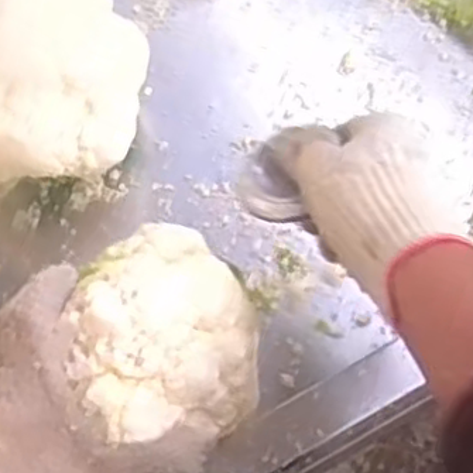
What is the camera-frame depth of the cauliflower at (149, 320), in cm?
45.9
